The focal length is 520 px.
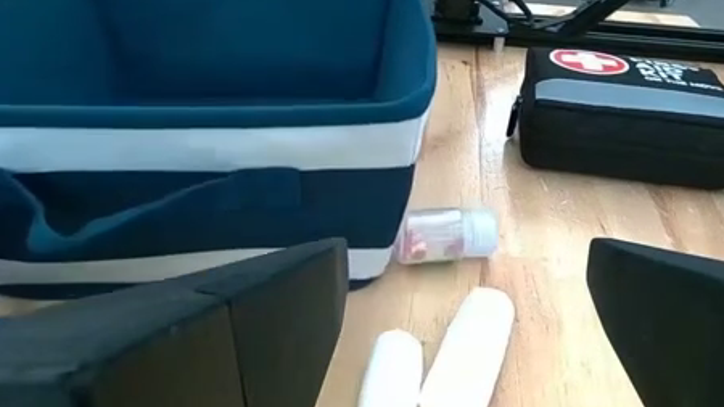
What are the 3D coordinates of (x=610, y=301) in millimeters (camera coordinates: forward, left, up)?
(93, -46, -18)

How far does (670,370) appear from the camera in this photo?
77 mm

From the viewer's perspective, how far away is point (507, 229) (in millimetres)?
358

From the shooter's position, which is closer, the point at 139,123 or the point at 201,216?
the point at 139,123

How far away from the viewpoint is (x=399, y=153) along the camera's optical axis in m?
0.221

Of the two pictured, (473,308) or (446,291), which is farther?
(446,291)

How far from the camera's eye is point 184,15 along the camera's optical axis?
1.471 feet

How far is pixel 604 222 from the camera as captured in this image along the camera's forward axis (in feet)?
1.177

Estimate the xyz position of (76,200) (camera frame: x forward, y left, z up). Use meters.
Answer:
(0.243, 0.123, 0.002)

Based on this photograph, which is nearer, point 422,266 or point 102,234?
point 102,234

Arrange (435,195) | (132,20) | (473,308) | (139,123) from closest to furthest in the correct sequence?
(139,123), (473,308), (435,195), (132,20)

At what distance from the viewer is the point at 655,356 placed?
3.16 inches

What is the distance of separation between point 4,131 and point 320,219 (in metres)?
0.126

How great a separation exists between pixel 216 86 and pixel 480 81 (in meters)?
0.266

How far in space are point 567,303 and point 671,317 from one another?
24.4 cm

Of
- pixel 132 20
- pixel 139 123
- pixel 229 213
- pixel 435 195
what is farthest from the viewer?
pixel 132 20

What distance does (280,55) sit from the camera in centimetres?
46.2

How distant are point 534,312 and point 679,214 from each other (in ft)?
0.523

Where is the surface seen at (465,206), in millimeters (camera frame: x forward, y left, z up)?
(378, -77, -2)

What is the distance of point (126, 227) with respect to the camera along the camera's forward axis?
24.7cm

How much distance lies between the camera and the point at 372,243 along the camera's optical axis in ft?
0.867

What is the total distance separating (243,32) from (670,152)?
14.24 inches

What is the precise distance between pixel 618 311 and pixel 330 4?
399 millimetres
